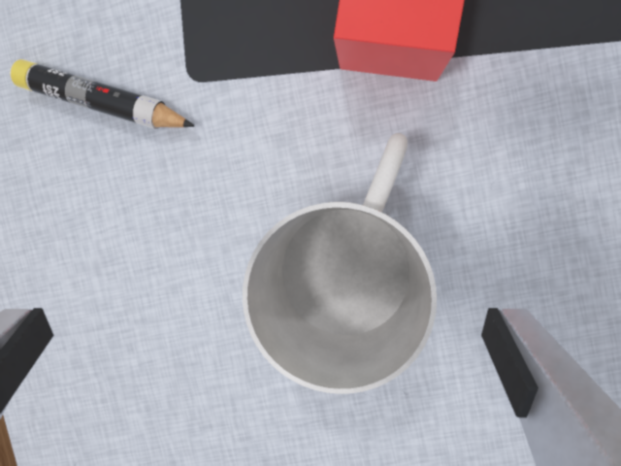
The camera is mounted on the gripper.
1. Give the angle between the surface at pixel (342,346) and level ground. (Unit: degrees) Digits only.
86
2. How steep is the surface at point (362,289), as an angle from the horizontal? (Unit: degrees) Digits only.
0
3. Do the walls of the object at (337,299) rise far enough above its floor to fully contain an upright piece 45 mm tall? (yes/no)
yes
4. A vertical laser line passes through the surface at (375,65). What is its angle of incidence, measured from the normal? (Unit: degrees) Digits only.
90
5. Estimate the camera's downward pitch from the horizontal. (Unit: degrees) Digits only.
81
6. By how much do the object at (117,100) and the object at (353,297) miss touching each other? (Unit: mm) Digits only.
90
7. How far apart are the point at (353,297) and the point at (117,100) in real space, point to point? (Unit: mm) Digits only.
191
